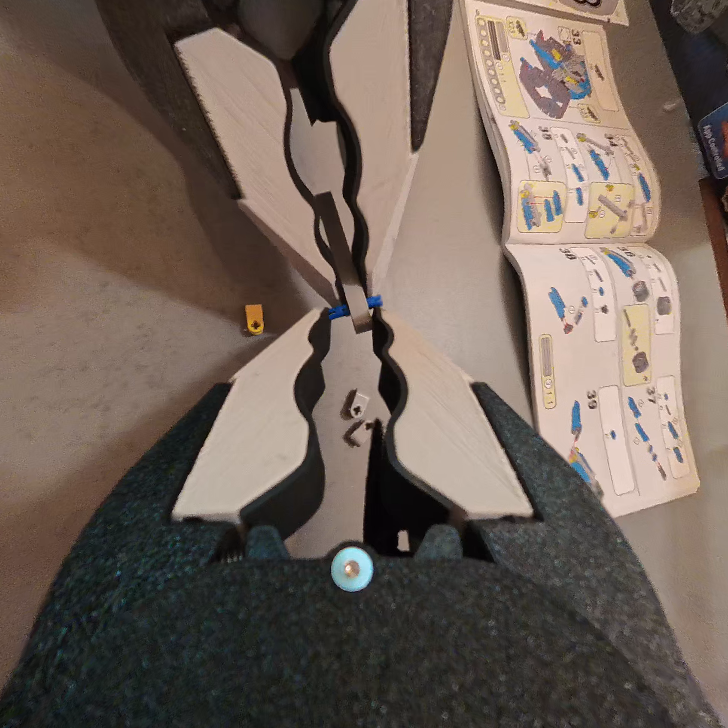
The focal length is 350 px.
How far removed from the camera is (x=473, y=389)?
3.64 inches

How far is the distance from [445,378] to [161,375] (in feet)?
0.45

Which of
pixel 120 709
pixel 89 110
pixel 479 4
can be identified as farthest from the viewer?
pixel 479 4

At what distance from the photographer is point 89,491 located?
153 millimetres

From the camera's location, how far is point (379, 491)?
191 millimetres

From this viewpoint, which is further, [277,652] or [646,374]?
[646,374]

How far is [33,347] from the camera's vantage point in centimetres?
15.1

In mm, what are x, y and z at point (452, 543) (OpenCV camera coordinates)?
(15, 30, 60)

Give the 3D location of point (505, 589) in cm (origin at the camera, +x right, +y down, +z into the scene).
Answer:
(2.0, 3.2, 5.1)

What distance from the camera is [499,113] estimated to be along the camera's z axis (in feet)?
0.74

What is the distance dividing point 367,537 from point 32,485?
0.507ft

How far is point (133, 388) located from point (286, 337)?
99mm

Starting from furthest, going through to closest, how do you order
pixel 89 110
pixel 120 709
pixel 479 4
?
pixel 479 4
pixel 89 110
pixel 120 709

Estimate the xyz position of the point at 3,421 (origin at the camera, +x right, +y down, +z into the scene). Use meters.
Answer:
(-0.155, 0.024, 0.146)

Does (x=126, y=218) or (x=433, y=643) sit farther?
(x=126, y=218)

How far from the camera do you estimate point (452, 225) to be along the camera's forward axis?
220 mm

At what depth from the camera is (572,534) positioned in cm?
6.2

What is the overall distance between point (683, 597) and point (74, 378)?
0.39 metres

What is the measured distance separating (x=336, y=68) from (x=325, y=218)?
0.06 metres

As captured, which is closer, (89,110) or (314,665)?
(314,665)

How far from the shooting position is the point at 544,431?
0.729ft

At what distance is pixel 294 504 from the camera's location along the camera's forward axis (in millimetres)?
72

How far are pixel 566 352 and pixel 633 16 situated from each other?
0.31 meters
